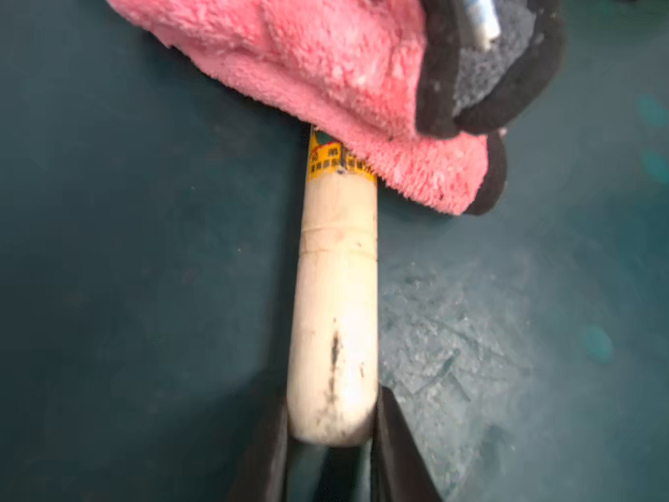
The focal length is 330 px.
Q: Give me the in-plane correction for aiming the gripper at the pink fuzzy rag near [294, 52].
Options: left 0 inches, up 3 inches | left 0 inches, down 3 inches
A: left 0 inches, up 3 inches
Q: What is the projected distance from the fingertips to the pink fuzzy rag near [294, 52] along the approach direction?
Options: 2 inches | 1 inch
A: 1 inch
